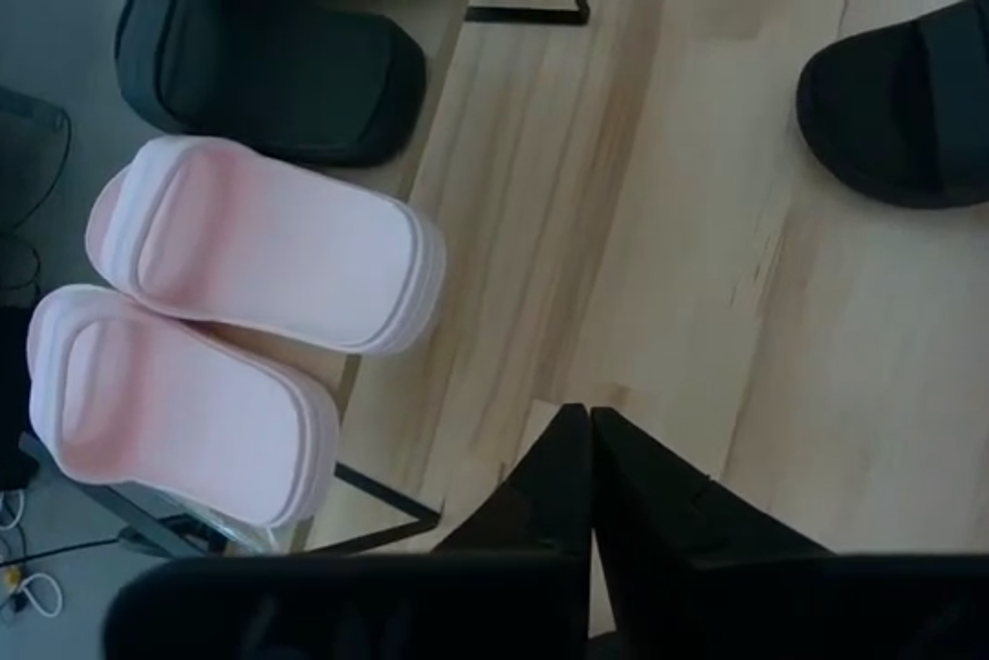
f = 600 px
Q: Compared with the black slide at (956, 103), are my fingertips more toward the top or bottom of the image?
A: bottom
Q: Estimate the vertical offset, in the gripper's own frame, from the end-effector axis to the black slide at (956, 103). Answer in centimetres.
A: up by 6.4cm
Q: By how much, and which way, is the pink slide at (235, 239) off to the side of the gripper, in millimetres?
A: left by 167mm
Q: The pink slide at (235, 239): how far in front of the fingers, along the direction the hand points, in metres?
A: 0.209m
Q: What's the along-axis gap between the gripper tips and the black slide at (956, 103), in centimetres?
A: 21.7cm
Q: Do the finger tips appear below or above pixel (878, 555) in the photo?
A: above
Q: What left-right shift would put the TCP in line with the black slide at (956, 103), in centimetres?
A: right by 19.8cm
